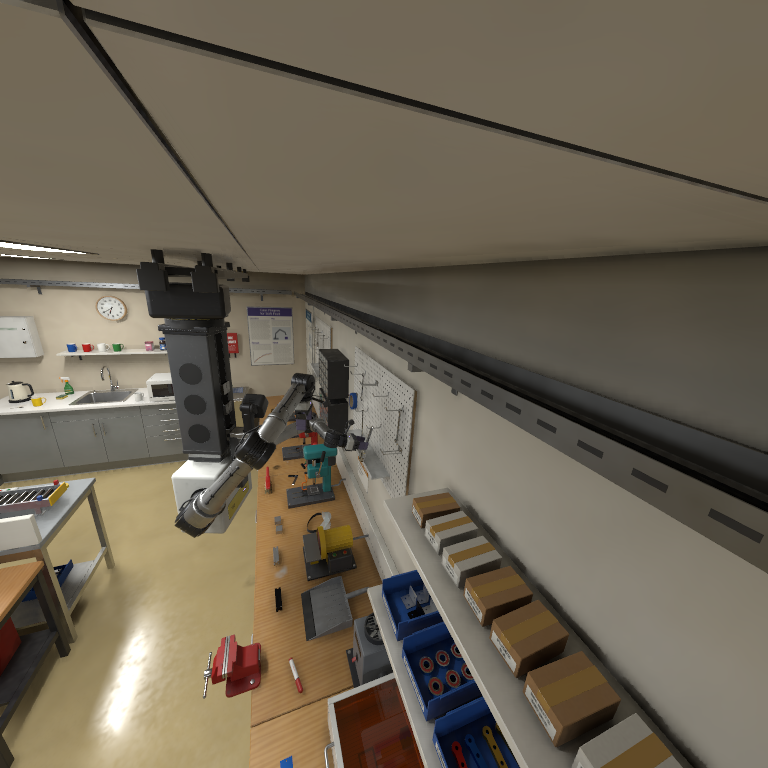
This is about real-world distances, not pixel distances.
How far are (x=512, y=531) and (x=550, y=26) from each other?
2.954 ft

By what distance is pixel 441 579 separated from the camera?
0.735m

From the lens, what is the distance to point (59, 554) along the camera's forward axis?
9.091 feet

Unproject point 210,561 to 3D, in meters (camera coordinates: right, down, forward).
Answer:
(-1.547, 1.583, 2.782)

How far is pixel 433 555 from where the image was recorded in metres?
0.800

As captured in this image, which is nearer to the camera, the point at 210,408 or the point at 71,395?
the point at 210,408

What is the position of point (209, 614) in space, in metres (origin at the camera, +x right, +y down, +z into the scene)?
(-1.314, 1.735, 2.349)

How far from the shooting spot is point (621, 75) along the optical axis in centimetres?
9.6

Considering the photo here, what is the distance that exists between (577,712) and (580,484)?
0.344 m

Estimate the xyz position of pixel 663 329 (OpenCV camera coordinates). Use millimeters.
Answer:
(418, -81, 467)

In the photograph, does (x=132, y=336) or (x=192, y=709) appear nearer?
(x=192, y=709)

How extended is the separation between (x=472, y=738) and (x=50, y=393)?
17.936 feet

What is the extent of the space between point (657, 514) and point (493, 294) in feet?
1.839

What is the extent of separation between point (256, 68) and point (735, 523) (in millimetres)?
459

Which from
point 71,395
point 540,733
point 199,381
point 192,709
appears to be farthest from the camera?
point 71,395

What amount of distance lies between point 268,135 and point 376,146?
52 mm

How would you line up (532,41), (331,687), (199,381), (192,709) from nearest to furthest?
1. (532,41)
2. (199,381)
3. (331,687)
4. (192,709)

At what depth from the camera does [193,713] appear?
1816 millimetres

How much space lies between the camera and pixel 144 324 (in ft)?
13.298

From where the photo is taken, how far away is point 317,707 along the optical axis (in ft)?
3.970

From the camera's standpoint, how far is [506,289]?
0.765 meters

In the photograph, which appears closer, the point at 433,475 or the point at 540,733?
the point at 540,733

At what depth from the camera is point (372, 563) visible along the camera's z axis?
1.844 meters
